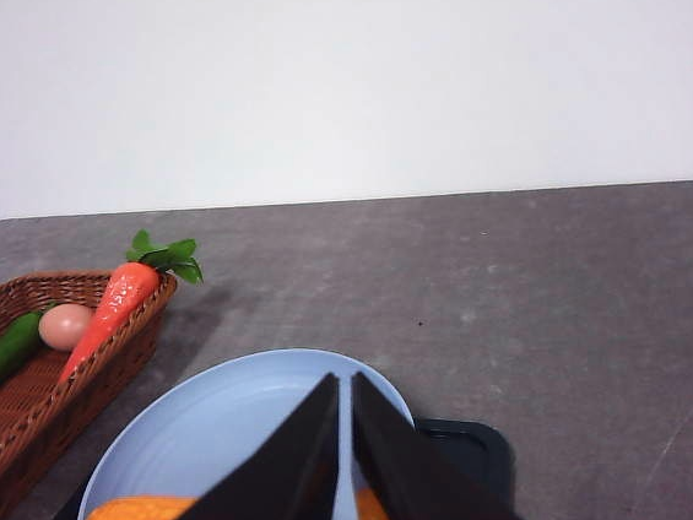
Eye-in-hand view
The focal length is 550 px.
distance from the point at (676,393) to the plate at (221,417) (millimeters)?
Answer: 305 mm
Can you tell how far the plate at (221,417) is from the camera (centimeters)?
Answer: 39.8 cm
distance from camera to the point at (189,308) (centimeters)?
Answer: 57.1 cm
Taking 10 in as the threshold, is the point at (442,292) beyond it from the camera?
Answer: yes
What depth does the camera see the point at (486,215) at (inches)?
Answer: 25.3 in
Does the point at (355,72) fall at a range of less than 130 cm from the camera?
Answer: yes
